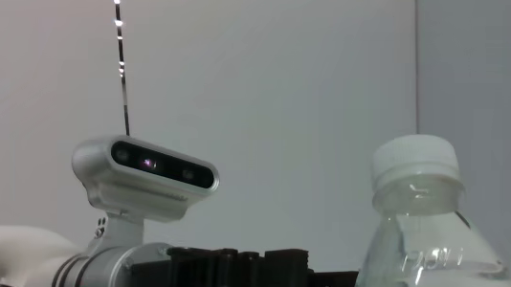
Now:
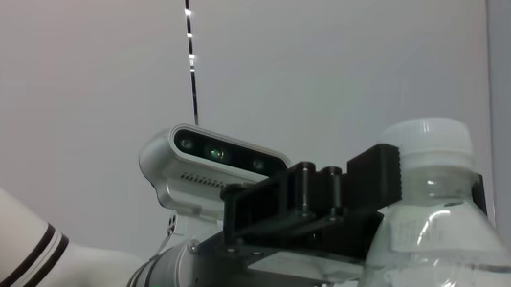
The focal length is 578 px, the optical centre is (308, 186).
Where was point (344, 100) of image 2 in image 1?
[284, 88]
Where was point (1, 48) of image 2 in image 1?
out of view
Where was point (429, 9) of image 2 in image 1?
[368, 0]
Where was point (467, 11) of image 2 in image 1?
[404, 4]
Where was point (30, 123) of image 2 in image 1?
out of view
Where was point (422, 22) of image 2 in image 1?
[361, 13]
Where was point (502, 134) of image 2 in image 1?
[434, 124]
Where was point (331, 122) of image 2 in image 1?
[271, 109]
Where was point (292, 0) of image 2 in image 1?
out of view
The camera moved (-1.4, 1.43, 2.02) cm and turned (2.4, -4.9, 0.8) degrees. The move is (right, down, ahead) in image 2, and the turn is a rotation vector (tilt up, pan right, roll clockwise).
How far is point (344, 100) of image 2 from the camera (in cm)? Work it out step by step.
Same point in image 1: (284, 88)
Lens distortion: small
Corrected for the turn = (284, 88) rotated by (-2.4, 4.9, -0.8) degrees = (332, 113)
Shift in y = 113 - 100 = 13 px
Pixels from centre = 113 - 186 = -73 px
Depth = (focal length × move down - pixels from centre × move ahead) / shift = (578 × 1.43 - (-73) × 2.02) / 13 = (826.54 - (-147.46)) / 13 = 974 / 13 = 74.9 cm
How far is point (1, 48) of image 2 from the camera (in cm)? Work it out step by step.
Same point in image 1: out of view, so can't triangulate
Estimated depth ≈ 66.0 cm
